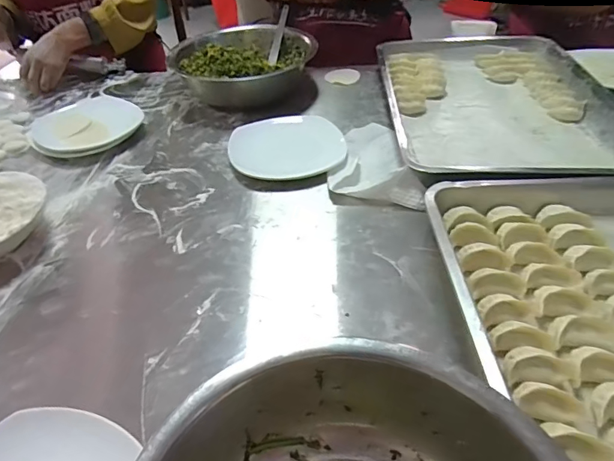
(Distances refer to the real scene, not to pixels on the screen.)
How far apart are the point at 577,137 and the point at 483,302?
1.395 ft

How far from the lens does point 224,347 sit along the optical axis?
445 mm

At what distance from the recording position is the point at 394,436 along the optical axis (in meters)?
0.36

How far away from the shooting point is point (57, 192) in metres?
0.66

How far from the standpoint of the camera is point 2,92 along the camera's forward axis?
36.35 inches

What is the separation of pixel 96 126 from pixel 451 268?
661 mm

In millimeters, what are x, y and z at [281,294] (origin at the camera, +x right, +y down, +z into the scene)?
(-30, 71, 496)

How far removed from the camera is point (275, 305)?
1.583ft

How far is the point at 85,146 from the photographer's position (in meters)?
0.75

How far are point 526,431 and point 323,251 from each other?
298 mm

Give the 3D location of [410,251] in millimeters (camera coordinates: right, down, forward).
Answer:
(124, 25, 546)

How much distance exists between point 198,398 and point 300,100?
687 mm

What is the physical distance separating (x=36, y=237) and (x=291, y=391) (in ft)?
1.43

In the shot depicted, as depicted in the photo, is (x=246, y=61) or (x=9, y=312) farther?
(x=246, y=61)

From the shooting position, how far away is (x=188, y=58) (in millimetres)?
858

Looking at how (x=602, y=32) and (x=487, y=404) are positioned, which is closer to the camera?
(x=487, y=404)

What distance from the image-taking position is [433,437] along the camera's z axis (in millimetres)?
344

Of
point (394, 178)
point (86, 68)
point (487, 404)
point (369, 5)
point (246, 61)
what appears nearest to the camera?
point (487, 404)

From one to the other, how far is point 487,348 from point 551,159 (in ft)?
1.36

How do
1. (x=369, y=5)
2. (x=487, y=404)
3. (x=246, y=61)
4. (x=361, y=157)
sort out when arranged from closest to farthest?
1. (x=487, y=404)
2. (x=361, y=157)
3. (x=246, y=61)
4. (x=369, y=5)

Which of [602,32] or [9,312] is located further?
[602,32]

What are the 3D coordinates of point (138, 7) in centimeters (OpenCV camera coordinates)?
(-39.1, -51.7, 100.4)

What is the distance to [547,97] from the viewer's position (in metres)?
0.83
